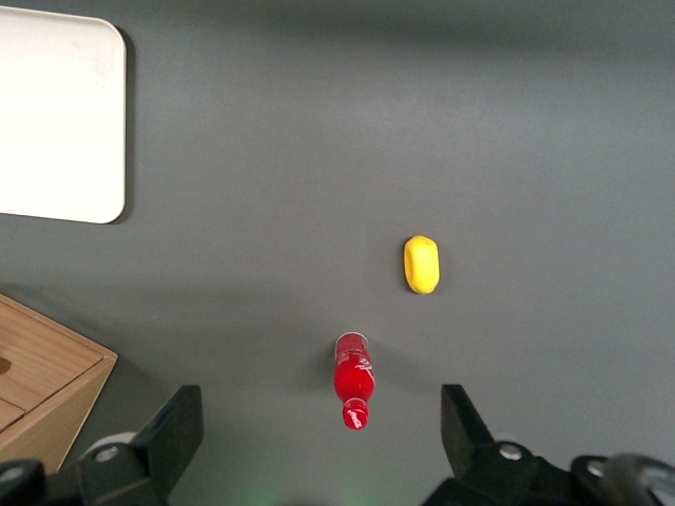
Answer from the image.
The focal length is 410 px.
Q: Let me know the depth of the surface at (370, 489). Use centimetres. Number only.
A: 67
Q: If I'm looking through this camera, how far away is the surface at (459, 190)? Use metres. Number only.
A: 0.58
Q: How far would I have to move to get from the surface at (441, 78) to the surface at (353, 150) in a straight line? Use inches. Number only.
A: 6
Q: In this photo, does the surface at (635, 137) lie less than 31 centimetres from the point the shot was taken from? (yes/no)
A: No
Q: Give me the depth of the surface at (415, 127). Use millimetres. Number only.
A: 563
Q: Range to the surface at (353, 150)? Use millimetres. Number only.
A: 568
